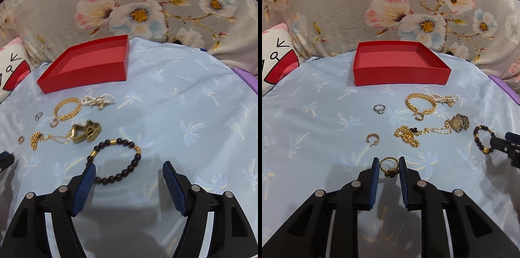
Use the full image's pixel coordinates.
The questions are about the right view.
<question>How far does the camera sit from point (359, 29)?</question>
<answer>0.377 m</answer>
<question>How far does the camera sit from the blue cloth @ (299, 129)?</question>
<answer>0.166 m</answer>
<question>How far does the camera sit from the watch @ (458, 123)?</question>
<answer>0.181 m</answer>
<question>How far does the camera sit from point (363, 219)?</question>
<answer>0.096 m</answer>
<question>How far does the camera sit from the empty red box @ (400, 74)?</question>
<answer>0.255 m</answer>
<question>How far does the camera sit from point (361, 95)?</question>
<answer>0.237 m</answer>
